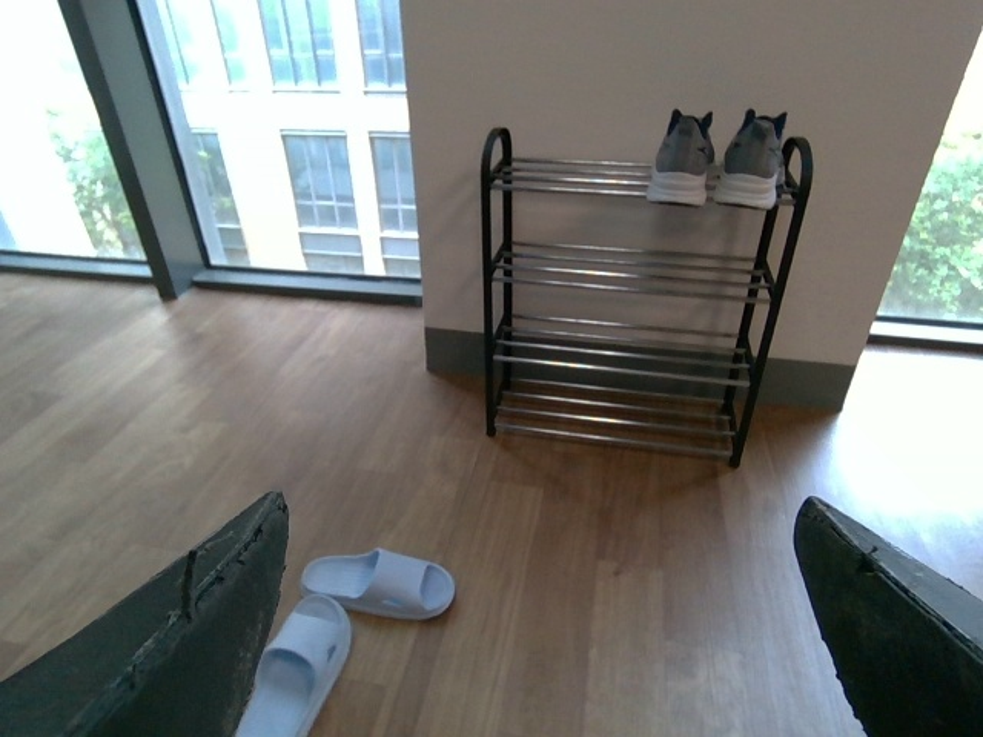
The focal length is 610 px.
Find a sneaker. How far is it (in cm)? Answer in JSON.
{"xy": [684, 157], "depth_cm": 77.2}
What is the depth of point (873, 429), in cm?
113.8
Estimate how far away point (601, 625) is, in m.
0.794
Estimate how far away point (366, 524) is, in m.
0.950
